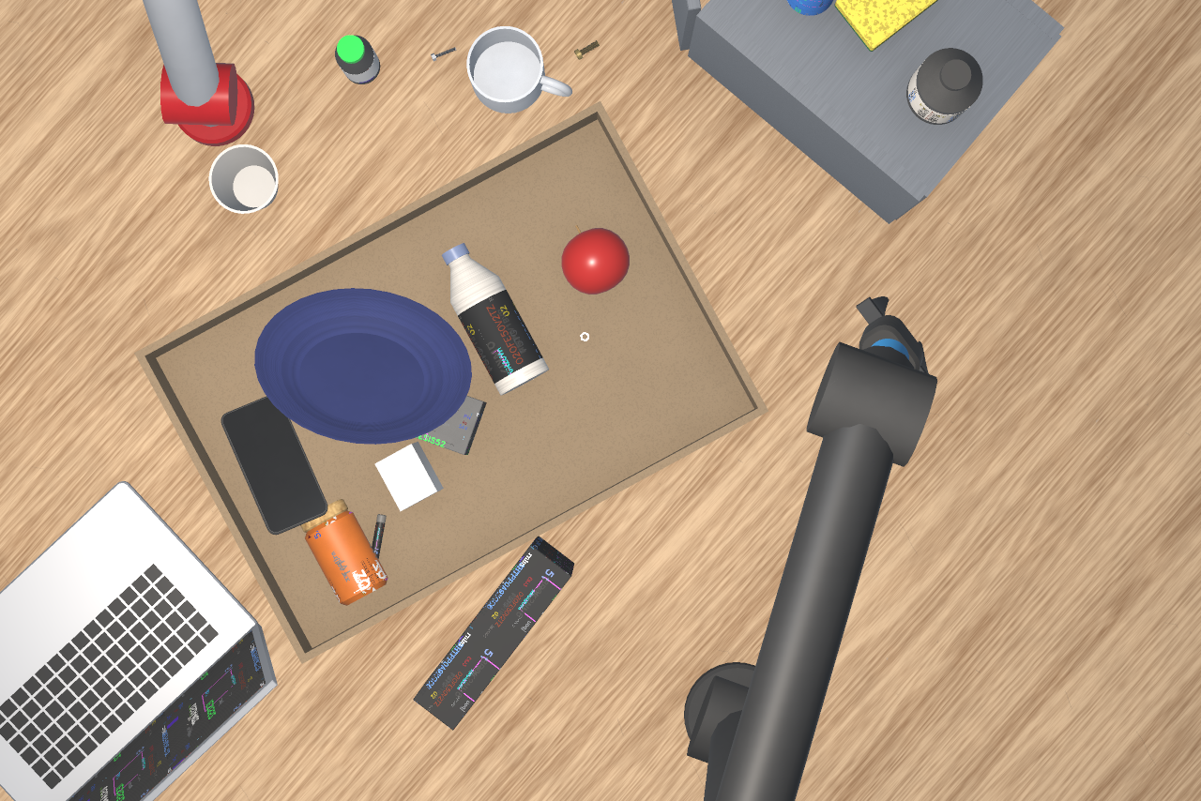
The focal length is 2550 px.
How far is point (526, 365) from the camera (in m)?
2.90
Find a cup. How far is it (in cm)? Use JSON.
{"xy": [244, 179], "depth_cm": 296.0}
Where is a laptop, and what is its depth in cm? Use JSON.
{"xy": [120, 660], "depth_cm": 294.4}
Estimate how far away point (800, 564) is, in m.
2.41
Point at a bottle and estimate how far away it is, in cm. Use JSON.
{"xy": [493, 323], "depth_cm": 289.5}
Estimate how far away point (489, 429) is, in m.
2.96
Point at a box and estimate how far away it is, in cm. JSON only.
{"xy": [495, 632], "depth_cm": 267.7}
